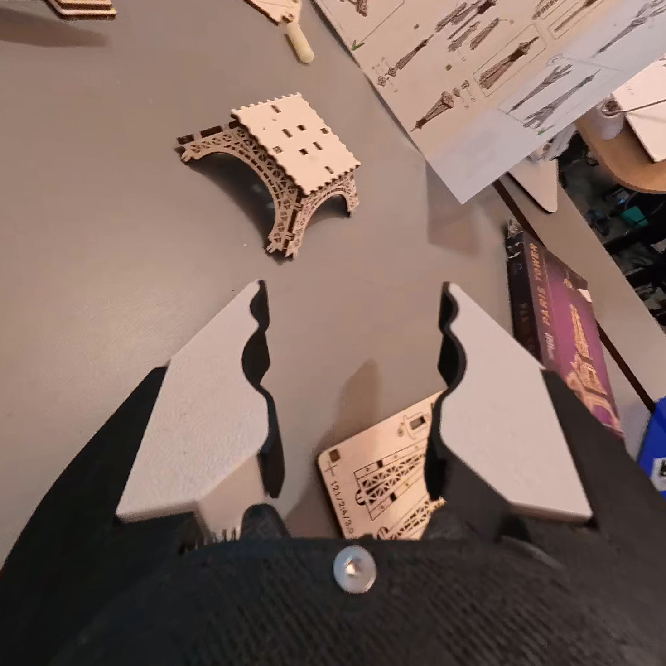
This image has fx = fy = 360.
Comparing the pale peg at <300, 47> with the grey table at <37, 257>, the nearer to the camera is the grey table.
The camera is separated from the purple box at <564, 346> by 25.1 centimeters.
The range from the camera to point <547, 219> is 37.1 centimeters.
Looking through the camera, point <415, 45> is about 26.1 centimeters away.
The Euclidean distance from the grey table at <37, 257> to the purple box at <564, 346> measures 29.2 centimeters.
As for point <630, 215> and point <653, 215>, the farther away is point <630, 215>.
